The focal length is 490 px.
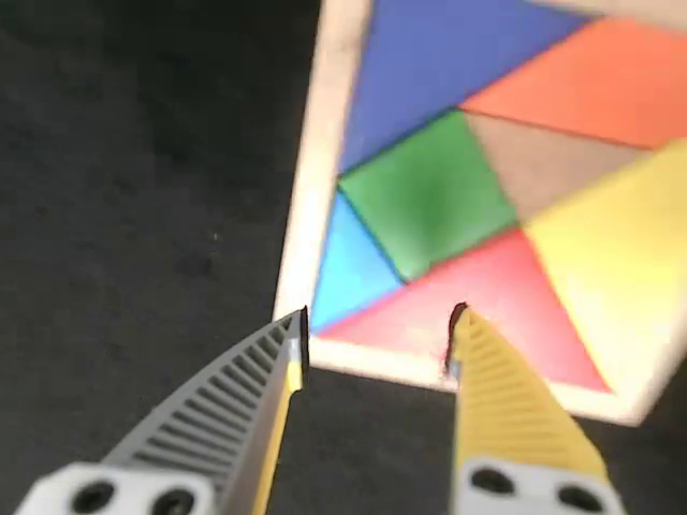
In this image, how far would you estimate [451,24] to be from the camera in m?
0.113

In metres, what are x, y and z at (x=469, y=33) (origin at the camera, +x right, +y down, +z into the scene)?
(0.032, -0.050, 0.113)

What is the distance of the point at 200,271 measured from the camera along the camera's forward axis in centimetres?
15.5

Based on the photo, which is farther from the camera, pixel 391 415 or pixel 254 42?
pixel 391 415

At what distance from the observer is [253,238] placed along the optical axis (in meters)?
0.148

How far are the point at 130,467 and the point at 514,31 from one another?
0.384 feet

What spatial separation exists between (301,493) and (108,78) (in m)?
0.161

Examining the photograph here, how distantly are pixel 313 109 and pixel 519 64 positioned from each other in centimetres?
5.0

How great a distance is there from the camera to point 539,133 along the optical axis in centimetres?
12.1

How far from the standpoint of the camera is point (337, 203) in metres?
0.134

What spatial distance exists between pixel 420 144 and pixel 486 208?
2.5 centimetres

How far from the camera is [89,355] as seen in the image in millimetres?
173

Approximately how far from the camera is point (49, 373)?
17.8cm

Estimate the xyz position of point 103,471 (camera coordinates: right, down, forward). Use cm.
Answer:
(-3.4, 3.2, 7.2)

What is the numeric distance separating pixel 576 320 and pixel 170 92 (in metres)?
0.132

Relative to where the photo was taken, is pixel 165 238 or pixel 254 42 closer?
pixel 254 42

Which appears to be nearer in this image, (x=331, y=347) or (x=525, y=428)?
(x=525, y=428)

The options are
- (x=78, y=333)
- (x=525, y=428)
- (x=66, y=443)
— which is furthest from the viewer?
(x=66, y=443)

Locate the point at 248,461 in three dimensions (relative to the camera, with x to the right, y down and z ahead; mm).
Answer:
(-14, 36, 84)

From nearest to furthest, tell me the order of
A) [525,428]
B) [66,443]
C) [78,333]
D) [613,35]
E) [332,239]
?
[525,428] < [613,35] < [332,239] < [78,333] < [66,443]

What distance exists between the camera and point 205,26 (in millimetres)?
123

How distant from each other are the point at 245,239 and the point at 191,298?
29mm

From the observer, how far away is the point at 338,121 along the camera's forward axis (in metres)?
0.126
